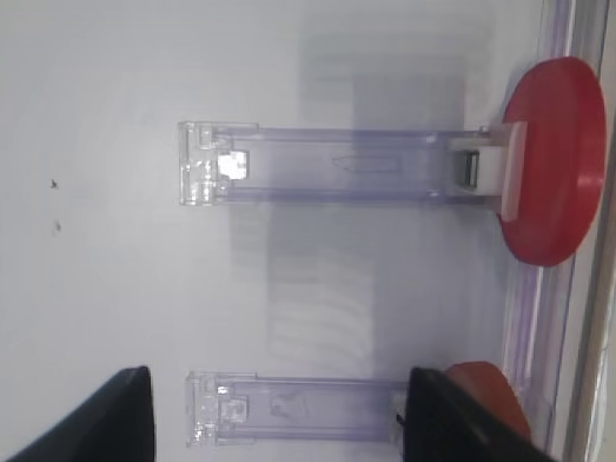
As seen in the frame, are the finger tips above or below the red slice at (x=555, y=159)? The finger tips appear below the red slice at (x=555, y=159) in the frame.
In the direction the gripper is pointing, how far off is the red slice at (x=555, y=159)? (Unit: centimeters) 10.2cm forward.
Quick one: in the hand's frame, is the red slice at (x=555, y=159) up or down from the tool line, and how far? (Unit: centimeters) It's 2.7cm up.
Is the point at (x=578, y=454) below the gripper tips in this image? Yes.
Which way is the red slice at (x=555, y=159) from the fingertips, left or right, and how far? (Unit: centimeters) Probably 9.9cm right.
